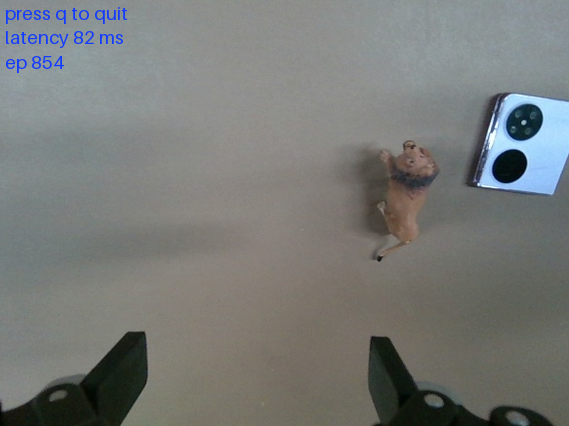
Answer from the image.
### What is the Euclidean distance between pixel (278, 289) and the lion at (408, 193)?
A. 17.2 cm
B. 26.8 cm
A.

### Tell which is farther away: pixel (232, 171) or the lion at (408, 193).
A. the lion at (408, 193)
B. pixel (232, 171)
B.

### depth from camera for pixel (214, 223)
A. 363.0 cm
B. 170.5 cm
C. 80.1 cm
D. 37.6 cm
D.

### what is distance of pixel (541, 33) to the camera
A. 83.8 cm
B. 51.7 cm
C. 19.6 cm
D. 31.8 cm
D.

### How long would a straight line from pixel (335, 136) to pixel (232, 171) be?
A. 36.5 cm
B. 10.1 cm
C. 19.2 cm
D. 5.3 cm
B.

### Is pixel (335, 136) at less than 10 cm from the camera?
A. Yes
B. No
B.

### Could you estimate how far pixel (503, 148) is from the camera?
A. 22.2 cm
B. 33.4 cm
B.

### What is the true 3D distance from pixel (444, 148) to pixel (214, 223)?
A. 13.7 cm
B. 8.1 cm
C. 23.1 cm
C.

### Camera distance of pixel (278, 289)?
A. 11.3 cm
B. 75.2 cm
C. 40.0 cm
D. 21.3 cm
C.

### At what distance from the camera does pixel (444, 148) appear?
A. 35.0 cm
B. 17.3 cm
A.

